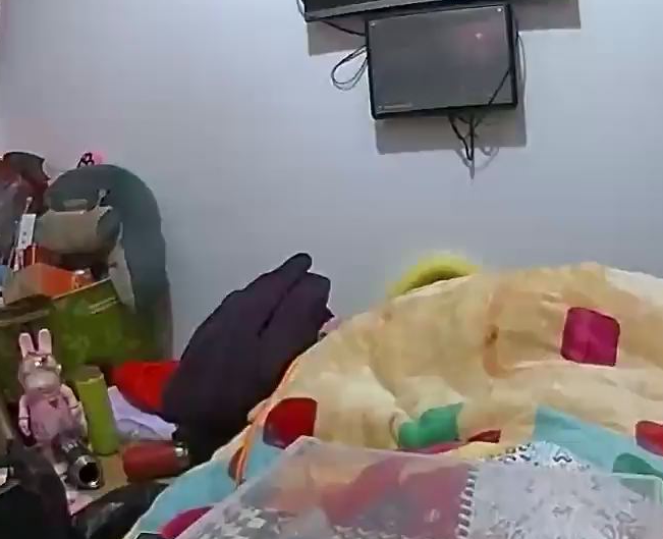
**What is the distance between the camera and pixel <269, 241>?**
1.94 m

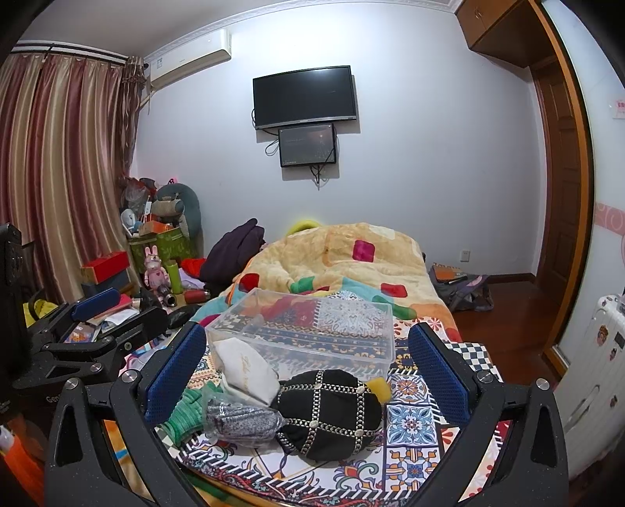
**What is the distance between the camera and pixel <309, 61>?**
1.35 m

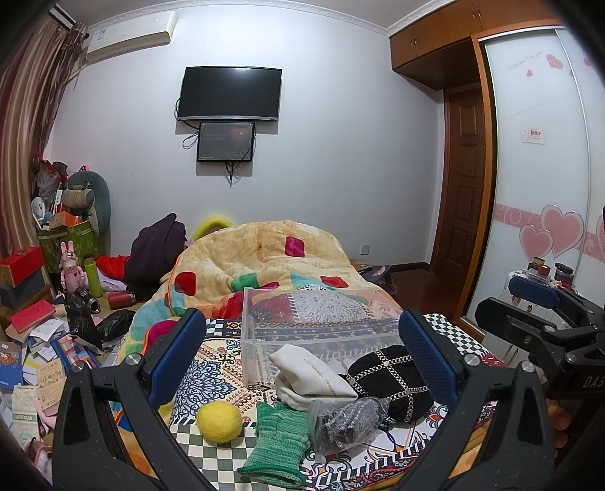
**What is the distance between the camera and pixel <286, 437>?**
0.16 m

